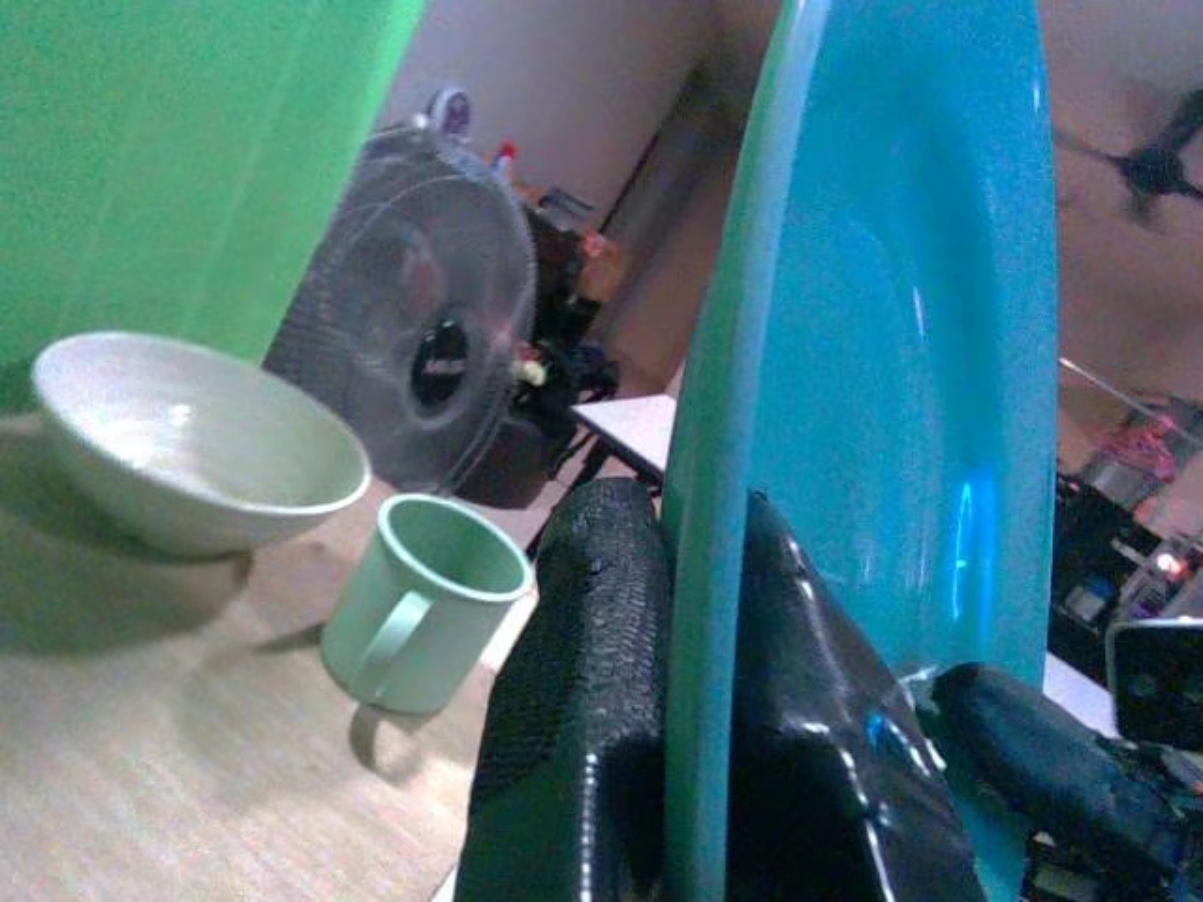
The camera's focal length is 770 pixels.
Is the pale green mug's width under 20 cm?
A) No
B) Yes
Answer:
B) Yes
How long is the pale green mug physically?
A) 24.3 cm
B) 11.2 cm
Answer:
B) 11.2 cm
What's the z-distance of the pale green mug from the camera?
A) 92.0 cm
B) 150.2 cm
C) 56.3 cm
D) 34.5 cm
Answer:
D) 34.5 cm
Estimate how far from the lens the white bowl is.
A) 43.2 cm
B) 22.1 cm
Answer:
A) 43.2 cm
